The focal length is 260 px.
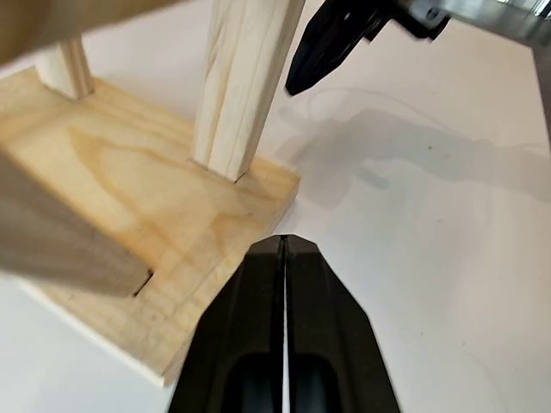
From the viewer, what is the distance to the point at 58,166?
166 mm

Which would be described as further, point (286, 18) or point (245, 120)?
point (245, 120)

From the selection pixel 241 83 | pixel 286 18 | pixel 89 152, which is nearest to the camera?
pixel 286 18

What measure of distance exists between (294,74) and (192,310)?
0.588 feet

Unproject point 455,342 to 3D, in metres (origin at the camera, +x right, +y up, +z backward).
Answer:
(0.109, -0.073, -0.163)

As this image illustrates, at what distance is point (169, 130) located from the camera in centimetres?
19.9

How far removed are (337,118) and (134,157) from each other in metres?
0.216

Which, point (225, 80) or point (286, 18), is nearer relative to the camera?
point (286, 18)

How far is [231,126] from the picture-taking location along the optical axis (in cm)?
15.7

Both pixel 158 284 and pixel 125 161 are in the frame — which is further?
pixel 125 161

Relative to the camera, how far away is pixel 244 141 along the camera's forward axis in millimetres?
160

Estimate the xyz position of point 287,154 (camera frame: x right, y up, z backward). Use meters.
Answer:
(0.006, 0.068, -0.247)

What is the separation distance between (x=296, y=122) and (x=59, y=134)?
0.203 m

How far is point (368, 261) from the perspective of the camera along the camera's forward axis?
19.1 centimetres

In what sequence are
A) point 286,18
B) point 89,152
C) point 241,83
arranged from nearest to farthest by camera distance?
1. point 286,18
2. point 241,83
3. point 89,152

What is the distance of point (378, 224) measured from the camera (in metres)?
0.215

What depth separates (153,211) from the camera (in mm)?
158

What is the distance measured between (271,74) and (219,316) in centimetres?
12.4

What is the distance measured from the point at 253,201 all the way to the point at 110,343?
0.349 feet

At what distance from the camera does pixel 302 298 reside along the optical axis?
0.063 m

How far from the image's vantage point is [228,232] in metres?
0.157

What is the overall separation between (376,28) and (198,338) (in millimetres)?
238

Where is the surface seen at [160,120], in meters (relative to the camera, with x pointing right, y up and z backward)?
(-0.094, 0.083, -0.204)
